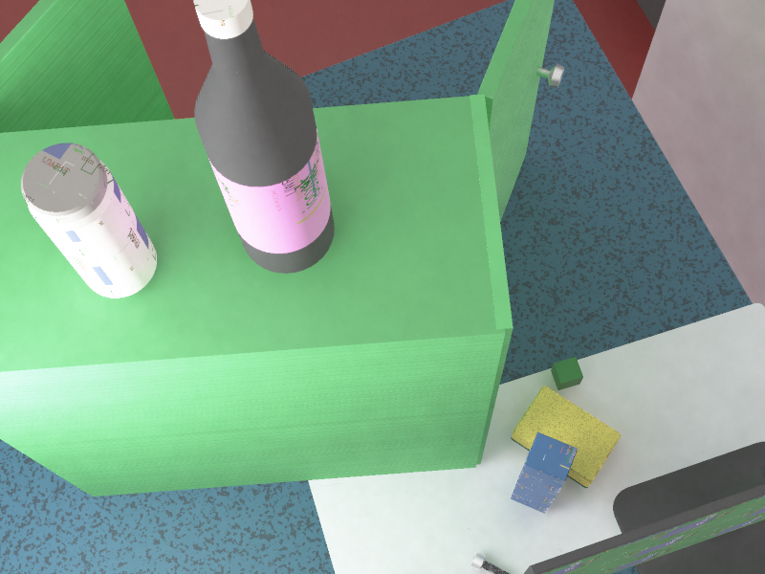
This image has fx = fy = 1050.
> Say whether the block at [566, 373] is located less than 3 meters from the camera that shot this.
yes
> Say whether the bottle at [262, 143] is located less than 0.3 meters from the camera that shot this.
no
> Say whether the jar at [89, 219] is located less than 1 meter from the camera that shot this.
yes
